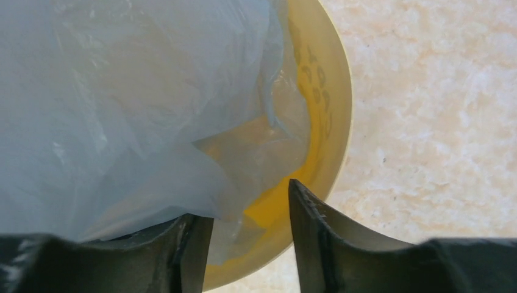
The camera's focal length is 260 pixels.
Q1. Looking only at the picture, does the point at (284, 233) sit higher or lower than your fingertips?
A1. lower

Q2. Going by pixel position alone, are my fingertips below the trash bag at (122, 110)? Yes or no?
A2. yes

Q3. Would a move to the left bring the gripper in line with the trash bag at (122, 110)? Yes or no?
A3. yes

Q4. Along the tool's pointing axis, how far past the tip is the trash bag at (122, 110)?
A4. approximately 1.8cm

